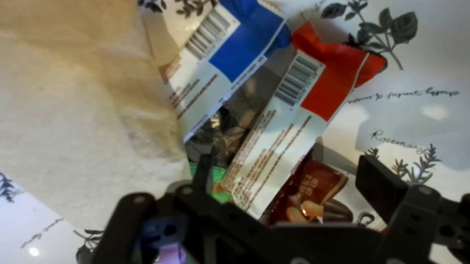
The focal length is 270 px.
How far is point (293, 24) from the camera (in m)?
0.143
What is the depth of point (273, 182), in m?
0.166
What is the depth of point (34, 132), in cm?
15.1
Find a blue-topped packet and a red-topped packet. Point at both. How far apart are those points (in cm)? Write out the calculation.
Blue-topped packet: at (242, 31), depth ≈ 13.8 cm
Red-topped packet: at (332, 68), depth ≈ 14.1 cm
Gap across the image ≈ 5.0 cm
Depth gap = 14.1 - 13.8 = 0.3 cm
Distance = √(gap across the image² + depth gap²) = √(5.0² + 0.3²) = 5.0 cm
